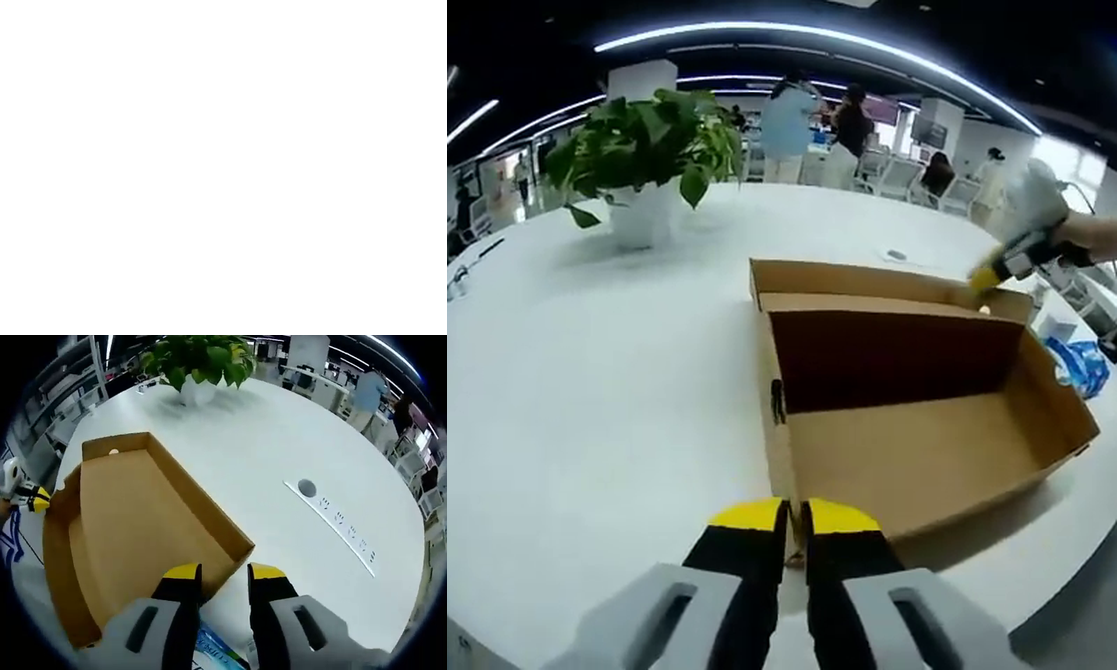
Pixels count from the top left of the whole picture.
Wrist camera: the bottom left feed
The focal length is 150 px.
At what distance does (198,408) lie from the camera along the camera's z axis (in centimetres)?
41.6

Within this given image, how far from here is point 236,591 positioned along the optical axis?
163mm

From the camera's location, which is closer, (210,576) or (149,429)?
(210,576)

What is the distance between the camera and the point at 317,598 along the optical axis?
14.6 centimetres

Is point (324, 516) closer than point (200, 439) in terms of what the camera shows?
Yes

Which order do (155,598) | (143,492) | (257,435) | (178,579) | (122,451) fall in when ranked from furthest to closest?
(257,435) > (122,451) > (143,492) > (178,579) > (155,598)

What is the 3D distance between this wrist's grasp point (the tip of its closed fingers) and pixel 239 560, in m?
0.040

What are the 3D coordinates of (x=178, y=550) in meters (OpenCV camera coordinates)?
(-0.052, 0.058, 0.155)

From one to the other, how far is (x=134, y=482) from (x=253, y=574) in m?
0.211

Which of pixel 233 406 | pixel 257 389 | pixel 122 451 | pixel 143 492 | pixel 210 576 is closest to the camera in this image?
pixel 210 576

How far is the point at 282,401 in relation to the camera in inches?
18.49

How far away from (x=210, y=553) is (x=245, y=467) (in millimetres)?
170

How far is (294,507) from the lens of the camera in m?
0.224

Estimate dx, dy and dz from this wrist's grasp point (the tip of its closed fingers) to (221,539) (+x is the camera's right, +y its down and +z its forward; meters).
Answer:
(-0.015, -0.006, 0.050)

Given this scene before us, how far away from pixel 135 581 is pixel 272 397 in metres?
0.699

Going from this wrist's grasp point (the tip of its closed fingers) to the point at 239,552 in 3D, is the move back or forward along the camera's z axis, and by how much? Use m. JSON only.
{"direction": "forward", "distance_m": 0.035}

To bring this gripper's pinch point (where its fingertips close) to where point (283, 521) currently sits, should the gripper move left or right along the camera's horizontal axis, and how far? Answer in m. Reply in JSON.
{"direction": "right", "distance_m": 0.081}

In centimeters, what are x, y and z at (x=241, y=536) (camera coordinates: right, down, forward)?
(1.9, 4.0, 15.6)

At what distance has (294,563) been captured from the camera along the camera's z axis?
17.8 centimetres

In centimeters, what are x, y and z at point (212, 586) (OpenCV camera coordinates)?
(-1.2, 9.1, 13.7)

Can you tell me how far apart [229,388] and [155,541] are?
0.691 metres

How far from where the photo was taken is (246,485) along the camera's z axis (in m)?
0.247

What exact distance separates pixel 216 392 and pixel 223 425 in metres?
0.305

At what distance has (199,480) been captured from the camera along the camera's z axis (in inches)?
9.97

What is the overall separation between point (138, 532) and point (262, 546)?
16.2 cm

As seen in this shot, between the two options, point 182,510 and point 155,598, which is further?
point 182,510

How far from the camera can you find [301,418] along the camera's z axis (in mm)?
396
